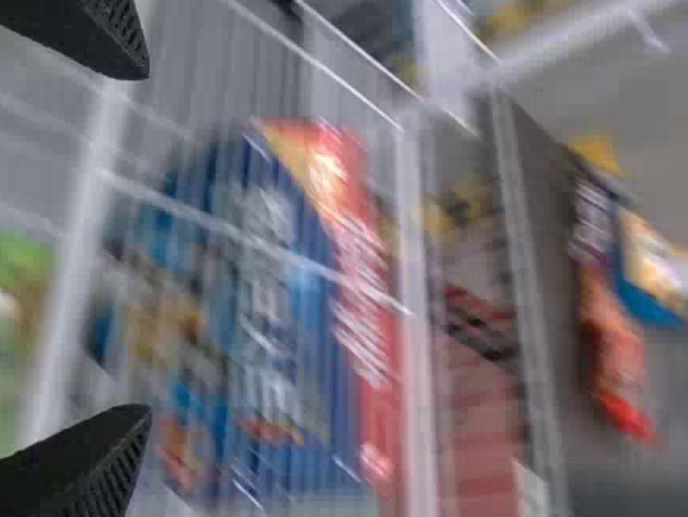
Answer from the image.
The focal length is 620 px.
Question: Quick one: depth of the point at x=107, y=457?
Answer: Around 13.7 cm

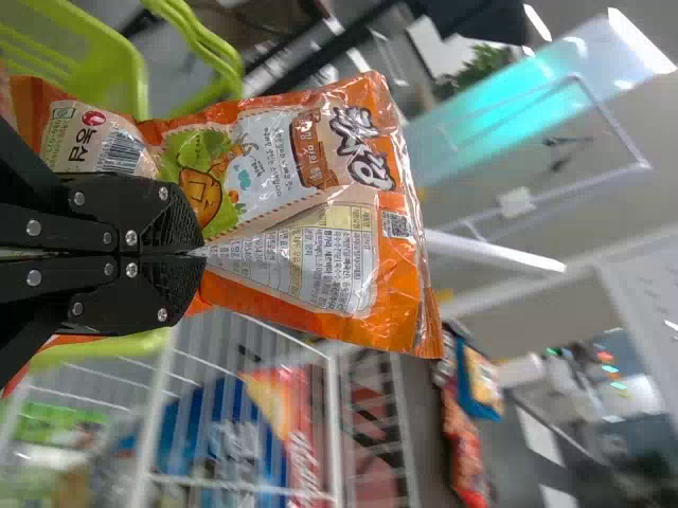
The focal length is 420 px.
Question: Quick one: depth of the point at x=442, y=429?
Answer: Around 123.2 cm

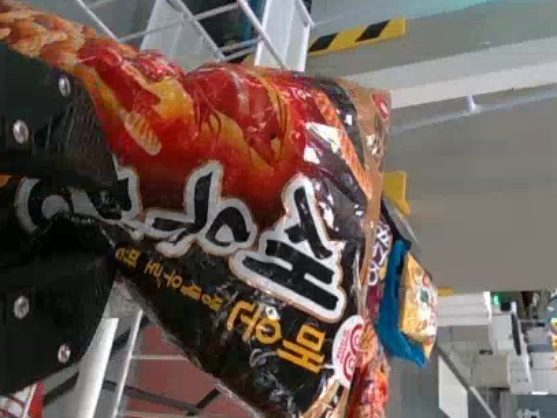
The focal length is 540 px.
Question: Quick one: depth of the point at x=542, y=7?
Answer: Around 158.7 cm

